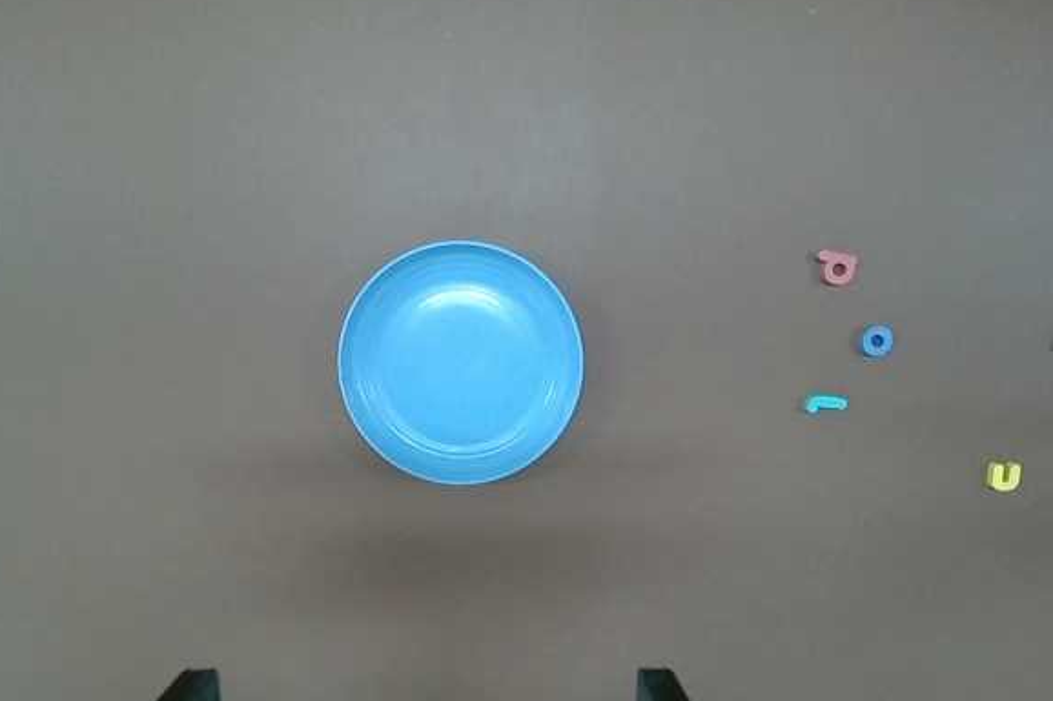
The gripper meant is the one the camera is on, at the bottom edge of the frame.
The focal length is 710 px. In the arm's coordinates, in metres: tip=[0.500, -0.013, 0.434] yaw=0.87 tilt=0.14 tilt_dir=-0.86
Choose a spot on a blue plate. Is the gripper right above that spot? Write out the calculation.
Blue plate: at (461, 365)
Where the gripper would land: (474, 376)
Gap right in the picture ~ -0.010 m
Gap up in the picture ~ 0.010 m
Picture right, in the arm's axes = (cos(yaw), sin(yaw)) = (cos(0.87), sin(0.87)) = (0.645, 0.764)
Picture up, in the arm's axes = (-sin(yaw), cos(yaw)) = (-0.764, 0.645)
Move = gap right * picture right + gap up * picture up = -0.010 * (0.645, 0.764) + 0.010 * (-0.764, 0.645) = (-0.014, -0.001) m
Goal = tip + move = (0.500, -0.013) + (-0.014, -0.001) = (0.486, -0.014) m
Distance to move = sqrt((-0.014)**2 + (-0.001)**2) = 0.014 m
Lined up (within 0.02 m)? 0.014 < 0.02, so yes
